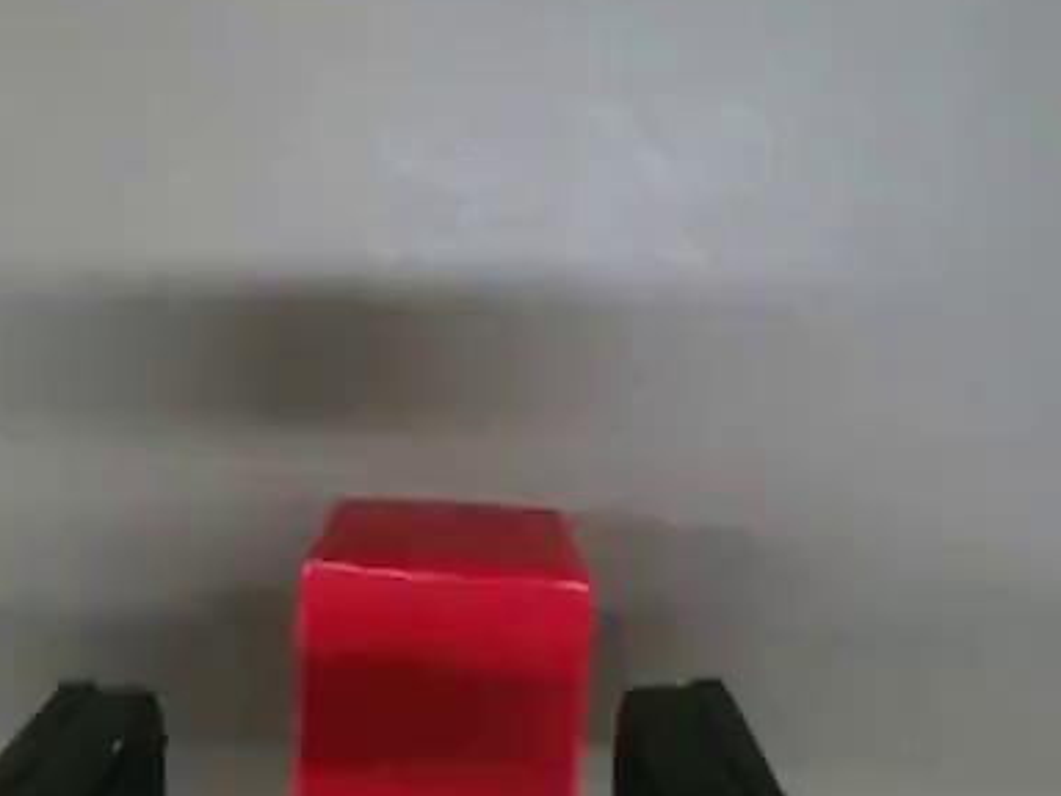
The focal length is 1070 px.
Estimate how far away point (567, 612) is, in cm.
17.3
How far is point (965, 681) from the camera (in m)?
0.228
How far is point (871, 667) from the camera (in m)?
0.228
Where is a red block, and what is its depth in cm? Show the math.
Pixel: (446, 609)
Edges: (298, 663), (588, 676)
Apparent size = √((588 - 298)² + (676 - 663)²) = 290 px
Physical size ≈ 4.8 cm
Distance from the camera = focal length × physical size / apparent size = 1070 × 4.8 / 290 = 17.7 cm
